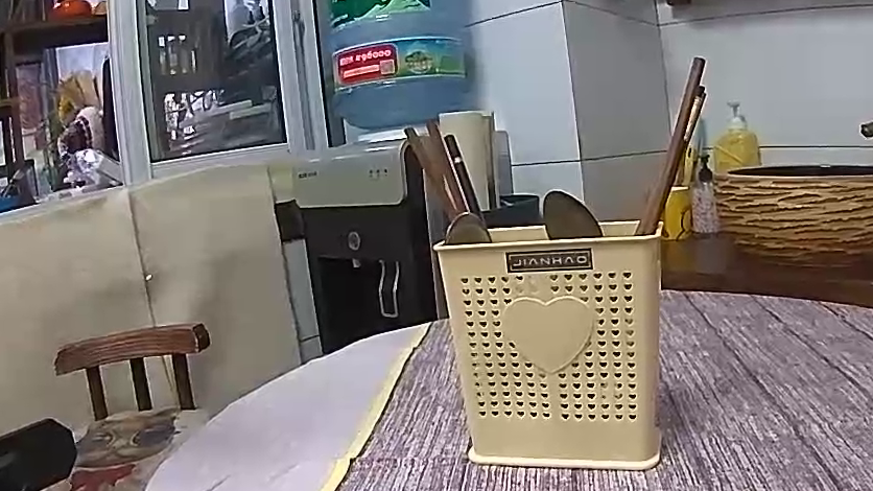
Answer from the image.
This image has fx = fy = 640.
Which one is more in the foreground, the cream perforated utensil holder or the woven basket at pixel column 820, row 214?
The cream perforated utensil holder

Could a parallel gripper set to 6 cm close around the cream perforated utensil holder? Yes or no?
No

